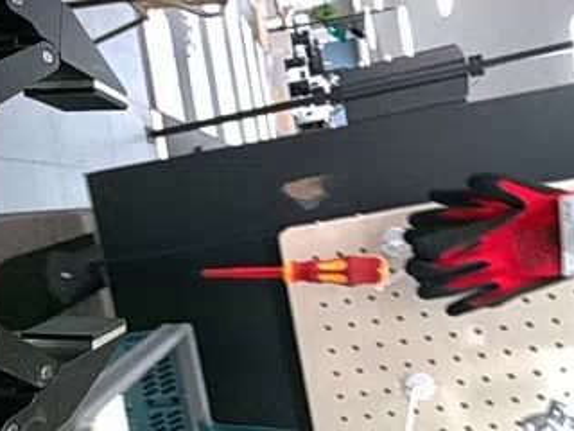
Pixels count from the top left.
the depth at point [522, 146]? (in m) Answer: It's 0.501 m away.
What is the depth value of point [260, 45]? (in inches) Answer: I'd estimate 179.3 in.
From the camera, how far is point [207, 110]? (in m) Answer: 3.330 m or so.
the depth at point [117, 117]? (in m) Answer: Approximately 2.153 m.
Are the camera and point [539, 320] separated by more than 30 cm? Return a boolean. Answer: true
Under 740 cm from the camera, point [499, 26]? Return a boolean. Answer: true
